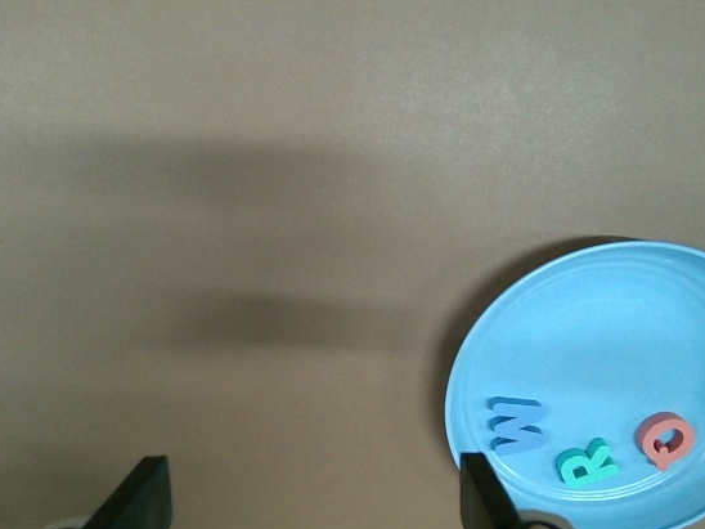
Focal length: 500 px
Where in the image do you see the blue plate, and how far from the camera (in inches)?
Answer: x=615, y=343, 12 in
